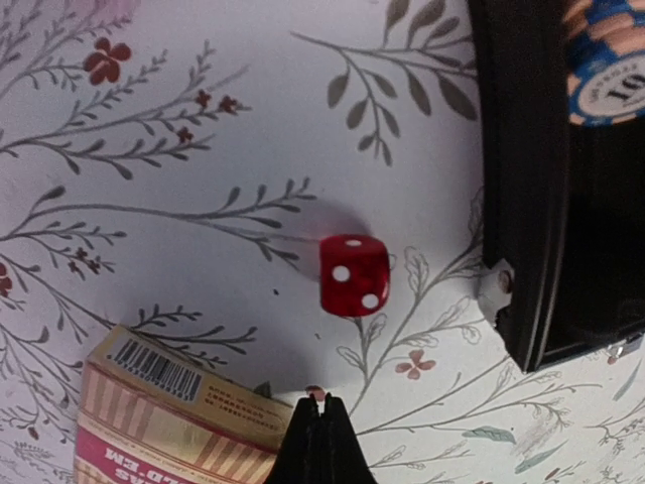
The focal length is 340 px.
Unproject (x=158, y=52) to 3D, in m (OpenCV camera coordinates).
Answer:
(-0.041, -0.047, 0.073)

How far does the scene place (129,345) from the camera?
0.09 m

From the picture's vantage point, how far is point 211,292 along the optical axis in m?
0.09

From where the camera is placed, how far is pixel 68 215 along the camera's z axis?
0.08 meters

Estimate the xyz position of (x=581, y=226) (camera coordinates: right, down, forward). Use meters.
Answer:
(0.075, -0.003, 0.079)

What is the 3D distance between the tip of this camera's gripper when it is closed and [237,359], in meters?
0.03

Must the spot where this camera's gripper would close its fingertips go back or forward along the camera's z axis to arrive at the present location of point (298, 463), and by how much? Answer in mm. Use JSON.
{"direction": "back", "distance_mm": 33}

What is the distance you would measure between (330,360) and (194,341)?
0.04 meters

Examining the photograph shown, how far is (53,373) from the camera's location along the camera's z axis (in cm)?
10.2

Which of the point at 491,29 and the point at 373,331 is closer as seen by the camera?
the point at 491,29

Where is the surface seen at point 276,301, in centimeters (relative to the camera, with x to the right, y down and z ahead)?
(-1.2, 1.8, 9.3)

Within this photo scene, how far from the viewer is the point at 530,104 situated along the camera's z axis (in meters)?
0.05

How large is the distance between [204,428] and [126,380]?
24mm

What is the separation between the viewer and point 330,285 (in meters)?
0.07

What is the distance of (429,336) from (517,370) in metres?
0.04

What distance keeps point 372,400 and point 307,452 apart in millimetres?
45

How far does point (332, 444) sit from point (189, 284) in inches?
2.22

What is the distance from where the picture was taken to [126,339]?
0.296 ft

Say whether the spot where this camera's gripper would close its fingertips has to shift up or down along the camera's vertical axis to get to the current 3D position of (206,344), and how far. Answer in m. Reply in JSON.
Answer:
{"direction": "up", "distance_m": 0.019}

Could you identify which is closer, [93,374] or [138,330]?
[93,374]

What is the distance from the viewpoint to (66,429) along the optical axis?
4.41 inches

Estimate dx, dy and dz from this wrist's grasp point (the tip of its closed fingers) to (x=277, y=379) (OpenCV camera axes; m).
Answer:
(-0.013, -0.007, 0.008)

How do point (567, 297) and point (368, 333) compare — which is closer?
point (567, 297)

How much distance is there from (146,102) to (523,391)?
0.523 feet

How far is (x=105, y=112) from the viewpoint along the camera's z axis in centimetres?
7.6
